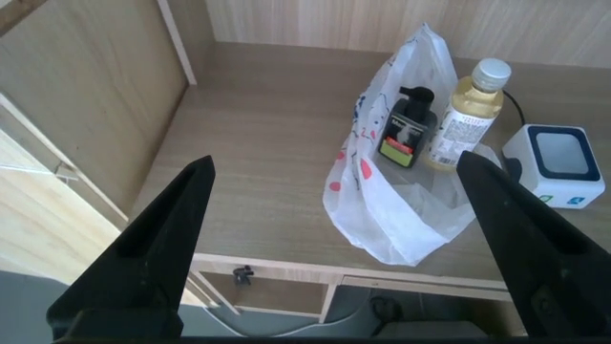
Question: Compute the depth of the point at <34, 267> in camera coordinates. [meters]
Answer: I'd estimate 0.860 meters.

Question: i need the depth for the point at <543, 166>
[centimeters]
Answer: Depth: 44.0 centimeters.

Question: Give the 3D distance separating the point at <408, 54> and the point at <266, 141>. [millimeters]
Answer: They're about 251 millimeters apart.

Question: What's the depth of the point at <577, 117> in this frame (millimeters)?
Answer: Roughly 576 millimeters from the viewpoint.

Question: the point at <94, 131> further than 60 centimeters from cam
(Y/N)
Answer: N.

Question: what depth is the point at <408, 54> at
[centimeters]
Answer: Around 44.8 centimeters.

